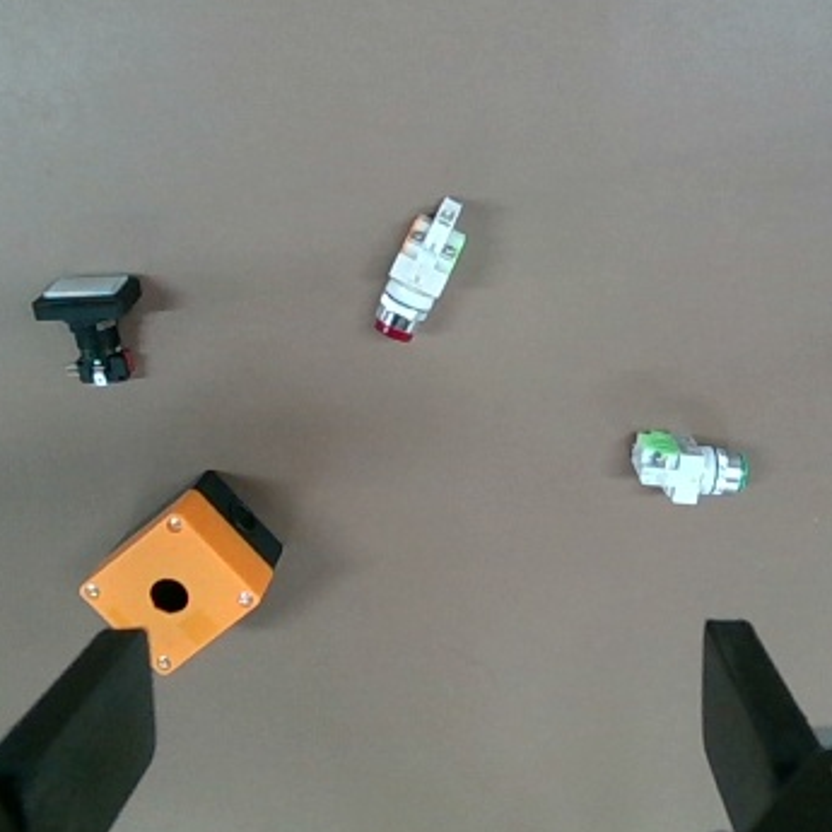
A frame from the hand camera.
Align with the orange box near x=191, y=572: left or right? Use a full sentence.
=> Relative to the end effector, the orange box near x=191, y=572 falls on the left.
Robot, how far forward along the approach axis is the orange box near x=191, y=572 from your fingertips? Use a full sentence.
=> The forward offset of the orange box near x=191, y=572 from the gripper's fingertips along the gripper's pointing direction is 0.340m.
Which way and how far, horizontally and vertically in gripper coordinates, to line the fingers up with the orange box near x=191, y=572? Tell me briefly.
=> Move the gripper 0.156m to the left and 0.123m down.
